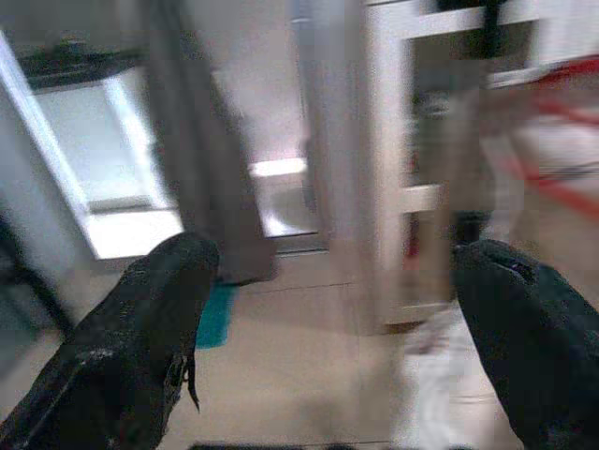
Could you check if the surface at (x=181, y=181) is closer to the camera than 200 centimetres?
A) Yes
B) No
A
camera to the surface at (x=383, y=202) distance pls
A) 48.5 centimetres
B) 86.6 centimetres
B
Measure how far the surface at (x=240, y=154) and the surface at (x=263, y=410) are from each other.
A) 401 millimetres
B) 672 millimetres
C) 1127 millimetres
B
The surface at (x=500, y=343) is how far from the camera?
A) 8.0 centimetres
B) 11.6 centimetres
A
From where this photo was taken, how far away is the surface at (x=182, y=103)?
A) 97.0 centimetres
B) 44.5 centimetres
A
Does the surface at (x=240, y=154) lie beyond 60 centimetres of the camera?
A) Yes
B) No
A
